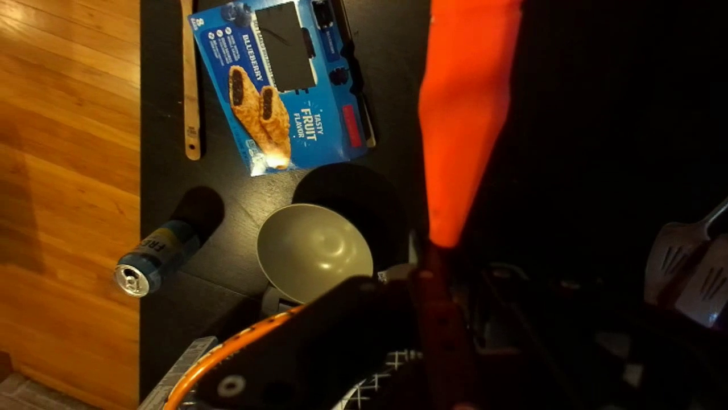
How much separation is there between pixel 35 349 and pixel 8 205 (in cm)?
104.2

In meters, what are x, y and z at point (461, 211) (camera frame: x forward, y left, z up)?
(0.144, -0.033, -0.001)

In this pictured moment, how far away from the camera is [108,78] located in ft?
4.709

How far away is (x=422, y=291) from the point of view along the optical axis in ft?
0.387

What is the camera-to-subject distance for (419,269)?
13.2 centimetres

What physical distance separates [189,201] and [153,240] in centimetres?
7.8

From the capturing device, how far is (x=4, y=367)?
259.7 cm

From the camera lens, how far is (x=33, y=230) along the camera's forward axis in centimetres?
190.5

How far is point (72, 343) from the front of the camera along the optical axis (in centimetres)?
228.3

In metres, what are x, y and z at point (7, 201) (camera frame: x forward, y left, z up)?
(1.856, 1.593, 0.028)

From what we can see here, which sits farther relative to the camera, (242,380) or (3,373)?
(3,373)

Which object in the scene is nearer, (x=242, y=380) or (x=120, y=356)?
(x=242, y=380)

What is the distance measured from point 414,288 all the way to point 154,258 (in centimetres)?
55.7

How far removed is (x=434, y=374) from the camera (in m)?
0.078

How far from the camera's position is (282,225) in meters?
0.578

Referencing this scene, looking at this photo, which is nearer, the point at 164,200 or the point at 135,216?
the point at 164,200

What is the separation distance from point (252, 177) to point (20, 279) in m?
2.225

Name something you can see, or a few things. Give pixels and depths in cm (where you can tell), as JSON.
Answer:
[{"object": "can", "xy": [161, 250], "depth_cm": 59.6}, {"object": "blue snack box", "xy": [284, 85], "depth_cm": 47.9}, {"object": "handle", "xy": [466, 102]}, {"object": "bowl", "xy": [313, 250], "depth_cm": 61.1}]
